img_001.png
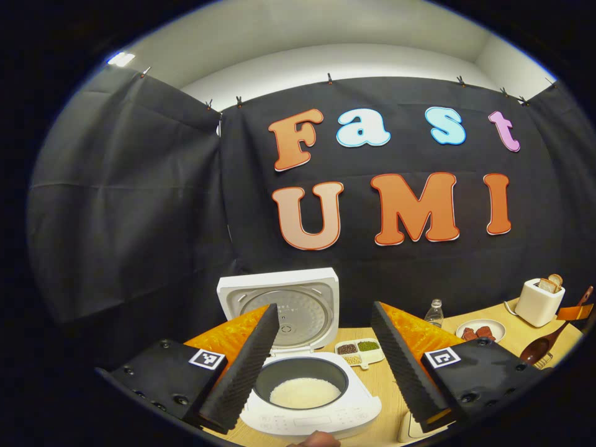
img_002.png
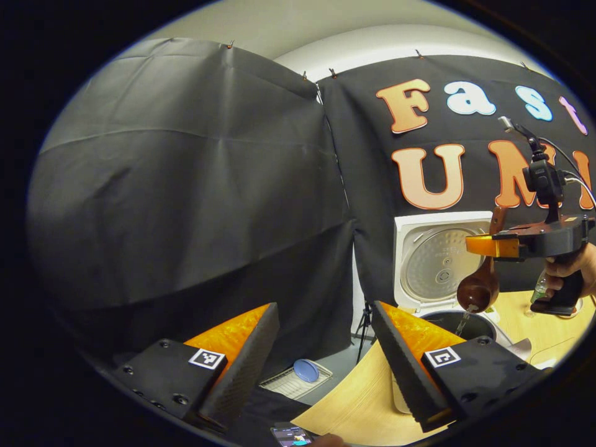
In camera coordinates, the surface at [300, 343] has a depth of 34.3 inches.
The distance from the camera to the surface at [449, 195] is 25.6 inches.
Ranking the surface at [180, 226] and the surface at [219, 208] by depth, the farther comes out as the surface at [219, 208].
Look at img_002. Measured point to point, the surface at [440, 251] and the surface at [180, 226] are 23.0 inches apart.
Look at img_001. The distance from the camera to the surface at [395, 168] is 27.8 inches.
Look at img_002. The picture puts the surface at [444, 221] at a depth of 11.4 inches.
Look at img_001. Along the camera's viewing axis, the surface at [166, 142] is 26.1 inches out.
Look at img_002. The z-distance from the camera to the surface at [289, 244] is 27.9 inches.
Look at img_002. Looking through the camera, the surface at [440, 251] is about 12.6 inches away.
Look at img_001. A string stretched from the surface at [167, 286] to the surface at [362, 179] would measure 36.3 inches.
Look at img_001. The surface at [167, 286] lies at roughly 23.9 inches from the camera.
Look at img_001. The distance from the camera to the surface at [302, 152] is 34.3 inches.
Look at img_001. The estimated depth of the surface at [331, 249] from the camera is 32.8 inches.
